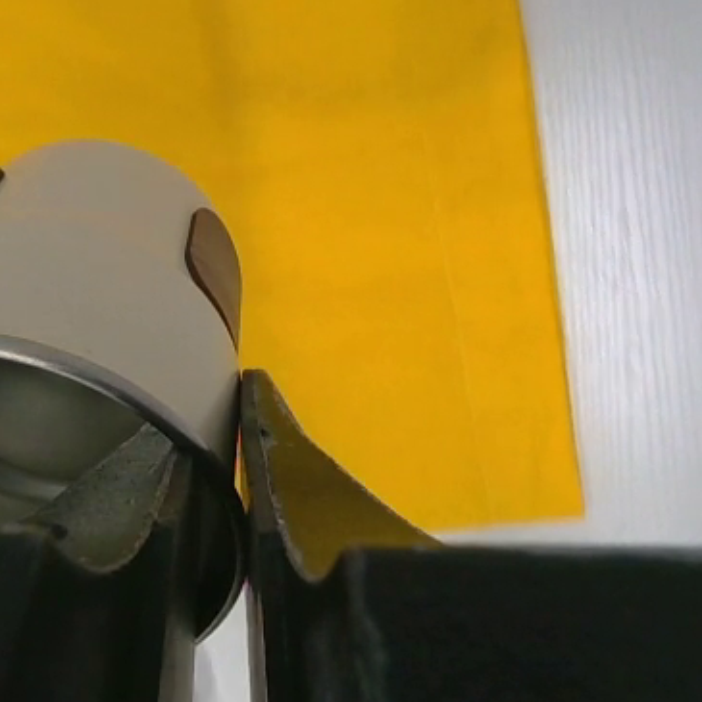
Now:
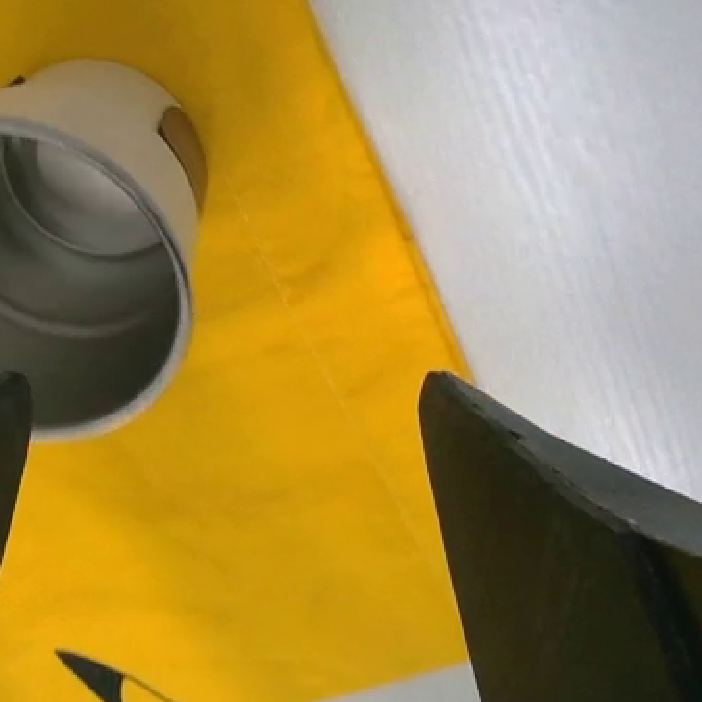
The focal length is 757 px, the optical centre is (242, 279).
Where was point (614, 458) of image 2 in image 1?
[645, 334]
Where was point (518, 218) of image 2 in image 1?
[606, 82]
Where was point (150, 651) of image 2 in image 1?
hidden
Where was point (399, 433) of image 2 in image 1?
[470, 266]
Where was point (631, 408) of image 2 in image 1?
[668, 283]
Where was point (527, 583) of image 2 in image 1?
on the gripper
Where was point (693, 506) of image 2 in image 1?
on the gripper
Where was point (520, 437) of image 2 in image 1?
on the gripper
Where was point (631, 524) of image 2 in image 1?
on the gripper
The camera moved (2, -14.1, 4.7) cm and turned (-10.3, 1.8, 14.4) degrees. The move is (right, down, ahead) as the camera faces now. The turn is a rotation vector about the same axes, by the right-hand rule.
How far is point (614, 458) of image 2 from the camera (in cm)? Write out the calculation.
In image 1: (645, 334)
Lens distortion: small
With the camera's turn undone = (645, 334) rotated by (10.3, -1.8, -14.4) degrees = (605, 100)
Parallax in y = 100 - 458 = -358 px
Pixels from centre = 100 - 279 = -179 px
Depth = (focal length · move down - pixels from centre · move ahead) / parallax = (757 · (-14.1) - (-179) · 4.7) / (-358) = (-10673.7 - (-841.3)) / (-358) = -9832.4 / (-358) = 27.5 cm
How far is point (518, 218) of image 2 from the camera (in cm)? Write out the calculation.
In image 1: (606, 82)
Lens distortion: small
With the camera's turn undone = (606, 82) rotated by (10.3, -1.8, -14.4) degrees = (523, -157)
Parallax in y = -157 - 218 = -375 px
Pixels from centre = -157 - 279 = -436 px
Depth = (focal length · move down - pixels from centre · move ahead) / parallax = (757 · (-14.1) - (-436) · 4.7) / (-375) = (-10673.7 - (-2049.2)) / (-375) = -8624.5 / (-375) = 23.0 cm
